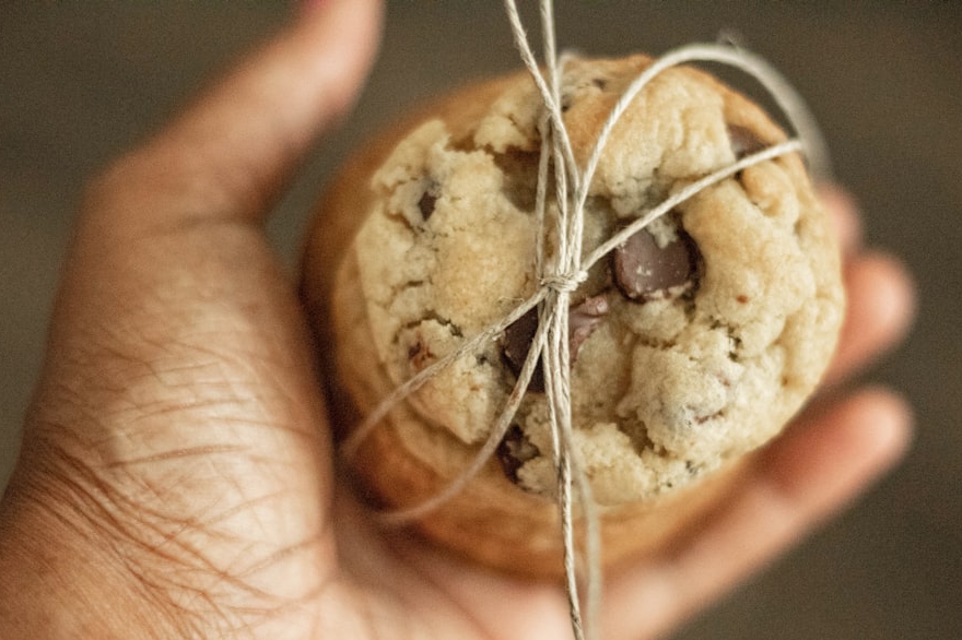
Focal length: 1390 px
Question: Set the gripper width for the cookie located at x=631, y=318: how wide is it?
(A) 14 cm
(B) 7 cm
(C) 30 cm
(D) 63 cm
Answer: (B) 7 cm

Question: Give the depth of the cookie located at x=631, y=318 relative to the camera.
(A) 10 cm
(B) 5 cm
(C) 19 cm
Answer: (C) 19 cm

